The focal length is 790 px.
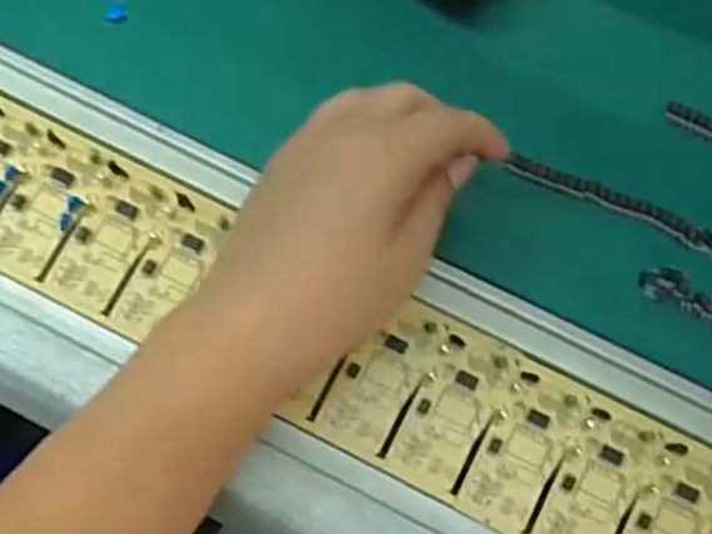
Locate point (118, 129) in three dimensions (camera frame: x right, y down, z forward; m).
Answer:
(-0.112, -0.064, 0.371)

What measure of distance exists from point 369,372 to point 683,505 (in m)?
0.147

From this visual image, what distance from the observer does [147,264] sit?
0.360m

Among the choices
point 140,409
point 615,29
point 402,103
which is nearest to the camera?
point 140,409

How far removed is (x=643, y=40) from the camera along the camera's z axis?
0.424 m

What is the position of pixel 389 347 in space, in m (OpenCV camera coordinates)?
(0.015, 0.037, 0.354)

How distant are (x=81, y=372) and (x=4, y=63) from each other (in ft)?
0.523

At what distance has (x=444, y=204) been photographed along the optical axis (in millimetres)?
312

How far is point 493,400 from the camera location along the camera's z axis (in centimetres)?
34.9

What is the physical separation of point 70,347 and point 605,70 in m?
0.309

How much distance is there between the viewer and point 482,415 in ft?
1.137

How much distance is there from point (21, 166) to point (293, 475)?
0.194m

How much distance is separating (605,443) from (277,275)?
0.567ft

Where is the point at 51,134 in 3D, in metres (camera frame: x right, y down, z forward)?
(-0.145, -0.062, 0.375)

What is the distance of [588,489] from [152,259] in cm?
22.0

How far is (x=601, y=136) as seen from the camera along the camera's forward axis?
0.450 m

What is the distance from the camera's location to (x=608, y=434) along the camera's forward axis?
1.138 ft

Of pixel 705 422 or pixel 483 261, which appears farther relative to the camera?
pixel 483 261

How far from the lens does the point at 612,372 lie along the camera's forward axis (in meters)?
0.346

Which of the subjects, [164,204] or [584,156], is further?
[584,156]

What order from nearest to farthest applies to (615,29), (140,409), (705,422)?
(140,409), (705,422), (615,29)

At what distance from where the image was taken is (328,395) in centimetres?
34.7

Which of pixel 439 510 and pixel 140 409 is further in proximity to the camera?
pixel 439 510
